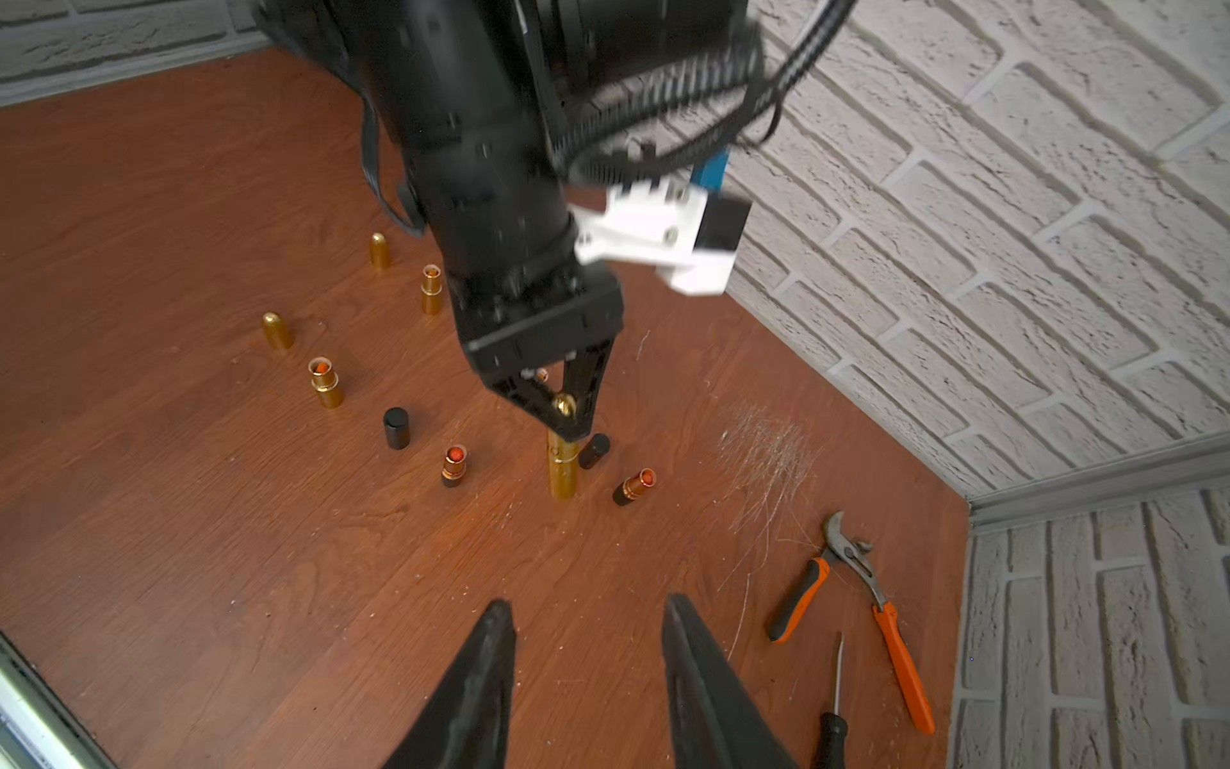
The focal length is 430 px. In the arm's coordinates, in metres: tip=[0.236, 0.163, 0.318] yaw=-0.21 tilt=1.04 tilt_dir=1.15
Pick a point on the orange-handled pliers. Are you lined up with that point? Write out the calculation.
Orange-handled pliers: at (802, 600)
Spot straight below the gripper: (468, 645)
Offset right in the picture ≈ 0.323 m
Offset up in the picture ≈ 0.041 m
Picture right, in the arm's axes = (cos(yaw), sin(yaw)) = (cos(-0.21), sin(-0.21)) = (0.978, -0.208)
Picture up, in the arm's axes = (-sin(yaw), cos(yaw)) = (0.208, 0.978)
Move = offset right × picture right + offset up × picture up = 0.323 × (0.978, -0.208) + 0.041 × (0.208, 0.978) = (0.324, -0.027) m
New position = tip + move = (0.236, 0.163) + (0.324, -0.027) = (0.560, 0.136) m
Distance to move = √(0.324² + (-0.027)²) = 0.325 m
Lined up (within 0.02 m)? 0.325 ≥ 0.02, so no
